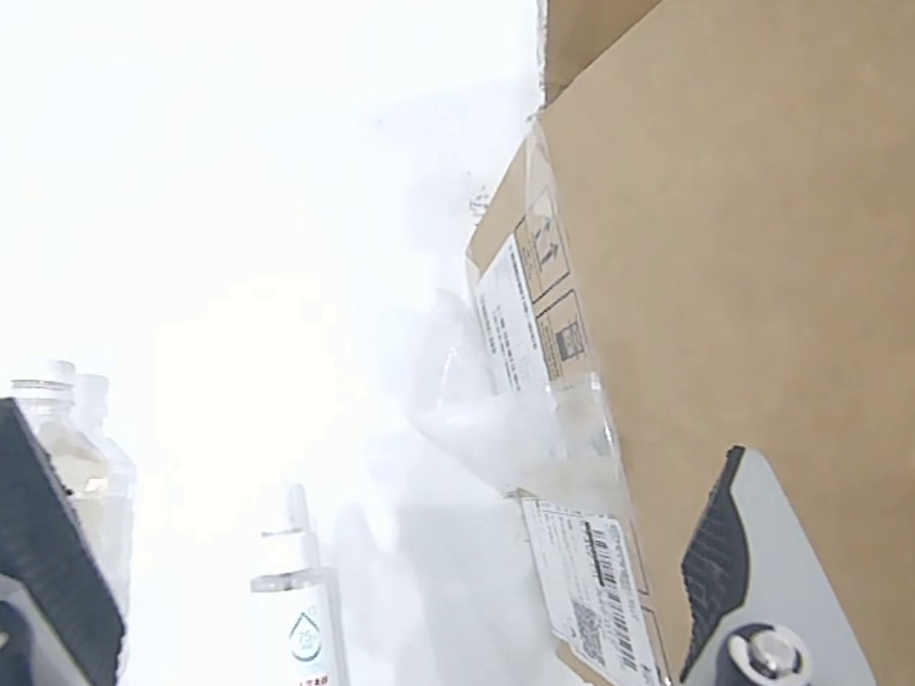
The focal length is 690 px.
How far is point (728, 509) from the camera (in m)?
0.11
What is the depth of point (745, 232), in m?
0.18
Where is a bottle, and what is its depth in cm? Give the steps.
Position in the image: (295, 622)
Opposite edges: (254, 633), (337, 622)
Span in pixels = √((337 - 254)² + (633 - 622)²) = 84 px
True span ≈ 4.1 cm
Distance from the camera = focal length · true span / span in pixels = 690 · 4.1 / 84 = 33.7 cm
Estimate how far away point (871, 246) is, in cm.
15.2
